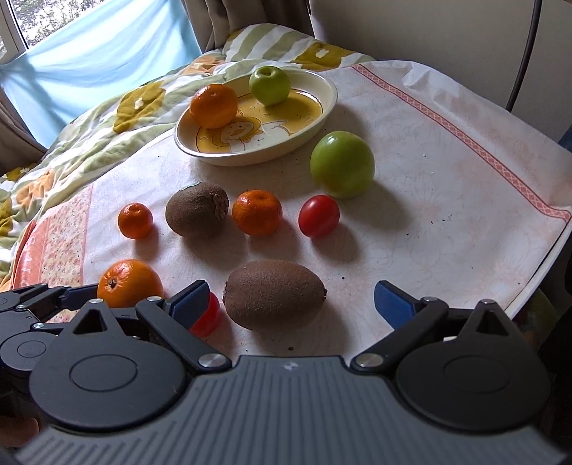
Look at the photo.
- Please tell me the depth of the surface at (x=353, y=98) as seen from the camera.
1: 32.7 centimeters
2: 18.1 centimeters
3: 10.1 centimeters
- 1
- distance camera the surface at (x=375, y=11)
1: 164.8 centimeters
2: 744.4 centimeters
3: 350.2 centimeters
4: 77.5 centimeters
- 4
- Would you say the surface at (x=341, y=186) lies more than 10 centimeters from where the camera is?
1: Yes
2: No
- 1
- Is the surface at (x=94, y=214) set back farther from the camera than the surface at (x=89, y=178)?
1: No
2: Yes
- 1
